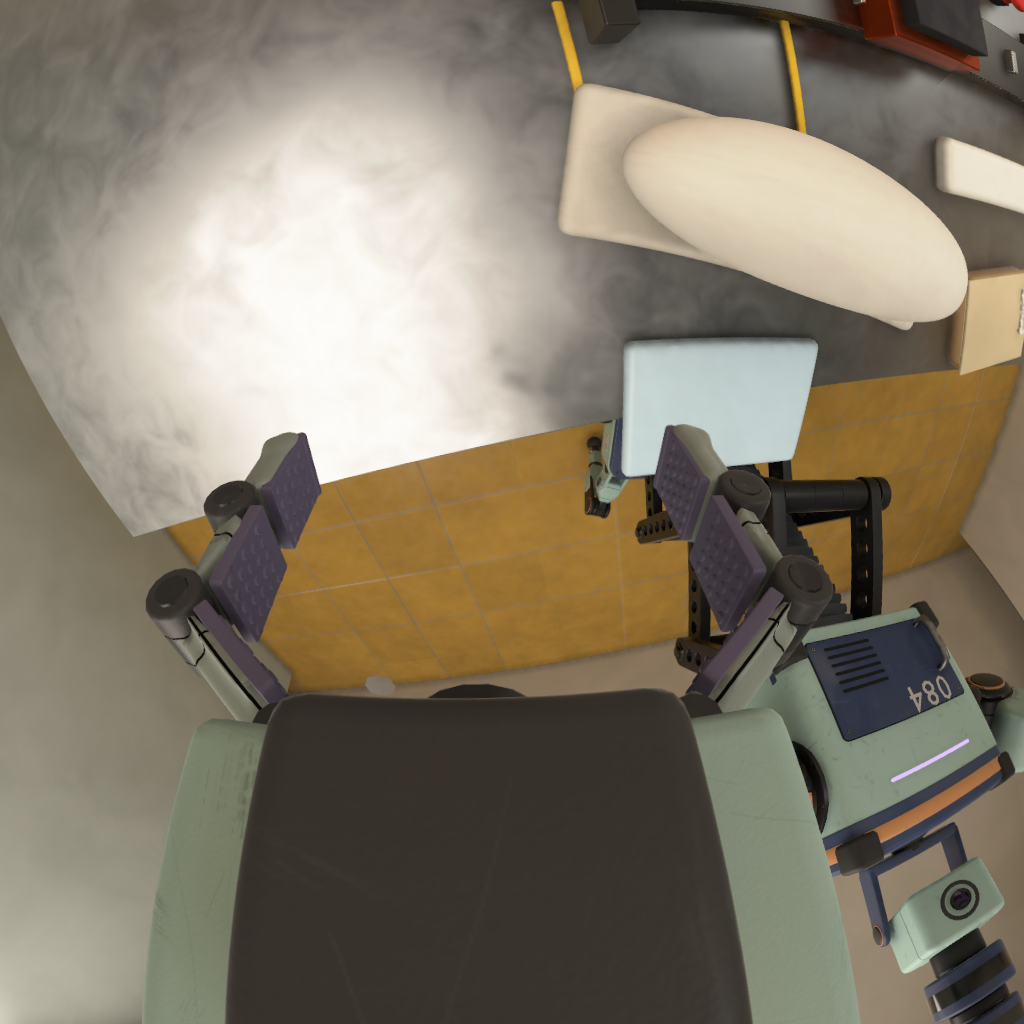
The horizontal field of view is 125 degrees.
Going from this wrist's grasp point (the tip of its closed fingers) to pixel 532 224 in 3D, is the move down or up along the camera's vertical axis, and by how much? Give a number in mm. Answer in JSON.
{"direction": "up", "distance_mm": 202}

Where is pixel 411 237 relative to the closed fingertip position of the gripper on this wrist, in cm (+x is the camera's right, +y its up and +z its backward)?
(-6.9, 19.4, -17.4)

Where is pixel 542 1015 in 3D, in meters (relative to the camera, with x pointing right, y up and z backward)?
(0.002, -0.026, -0.014)

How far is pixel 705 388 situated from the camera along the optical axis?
1.277 ft

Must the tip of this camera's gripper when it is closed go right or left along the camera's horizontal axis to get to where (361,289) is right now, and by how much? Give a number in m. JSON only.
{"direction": "left", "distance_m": 0.113}

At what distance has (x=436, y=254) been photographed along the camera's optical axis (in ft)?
1.061

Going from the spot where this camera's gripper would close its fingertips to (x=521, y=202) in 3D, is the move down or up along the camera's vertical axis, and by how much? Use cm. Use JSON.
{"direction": "up", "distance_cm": 21.5}

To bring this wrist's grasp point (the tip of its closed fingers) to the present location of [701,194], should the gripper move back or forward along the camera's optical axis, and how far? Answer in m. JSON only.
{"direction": "forward", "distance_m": 0.065}

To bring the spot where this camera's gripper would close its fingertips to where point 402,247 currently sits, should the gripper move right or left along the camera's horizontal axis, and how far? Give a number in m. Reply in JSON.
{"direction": "left", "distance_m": 0.077}

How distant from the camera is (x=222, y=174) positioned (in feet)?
0.835

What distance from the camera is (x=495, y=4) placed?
0.630ft

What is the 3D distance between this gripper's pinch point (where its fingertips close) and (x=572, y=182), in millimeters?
260

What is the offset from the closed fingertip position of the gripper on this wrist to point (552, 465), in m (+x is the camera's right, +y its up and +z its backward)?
(0.137, 0.131, -1.351)

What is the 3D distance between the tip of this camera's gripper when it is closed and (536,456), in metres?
1.338

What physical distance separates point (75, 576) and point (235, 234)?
151.0 cm

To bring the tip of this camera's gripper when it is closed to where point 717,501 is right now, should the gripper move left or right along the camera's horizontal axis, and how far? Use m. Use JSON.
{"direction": "right", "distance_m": 0.057}

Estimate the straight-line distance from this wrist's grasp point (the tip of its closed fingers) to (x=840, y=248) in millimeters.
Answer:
258

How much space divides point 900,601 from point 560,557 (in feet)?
6.448

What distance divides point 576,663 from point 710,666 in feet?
7.477

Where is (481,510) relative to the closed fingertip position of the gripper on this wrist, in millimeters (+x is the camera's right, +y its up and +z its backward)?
(-96, -12, -1456)
